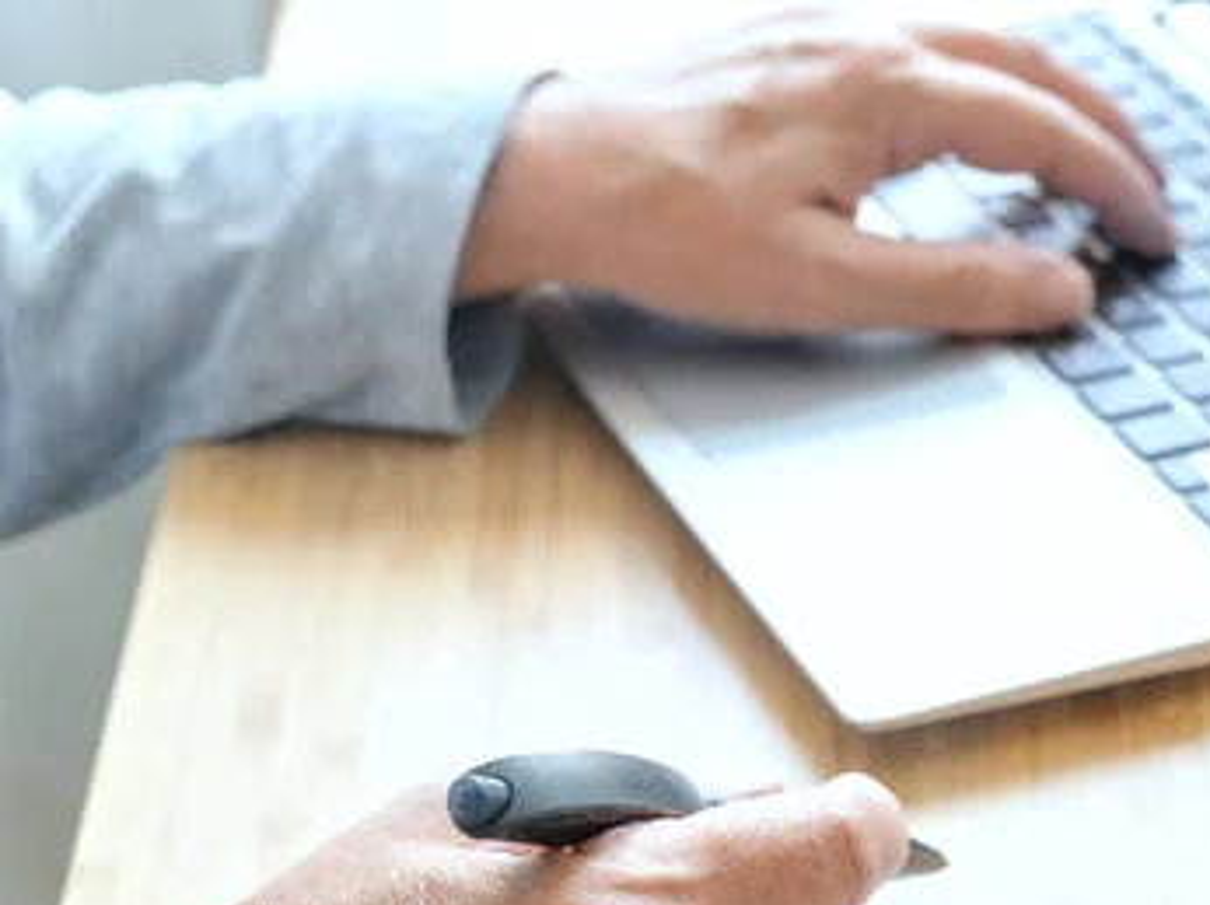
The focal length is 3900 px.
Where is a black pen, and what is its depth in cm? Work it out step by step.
Location: (589, 801)
Endpoints: (452, 787), (945, 857)
Apparent size = √((945 - 452)² + (857 - 787)²) = 498 px
Real size ≈ 8.4 cm
Depth = focal length × real size / apparent size = 3900 × 8.4 / 498 = 65.8 cm
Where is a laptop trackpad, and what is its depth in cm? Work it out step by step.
Location: (792, 379)
Endpoints: (599, 347), (1005, 393)
Apparent size = √((1005 - 599)² + (393 - 347)²) = 409 px
Real size ≈ 9.4 cm
Depth = focal length × real size / apparent size = 3900 × 9.4 / 409 = 89.6 cm
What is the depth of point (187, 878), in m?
0.746
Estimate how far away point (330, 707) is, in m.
0.792
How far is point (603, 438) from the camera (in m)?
0.888
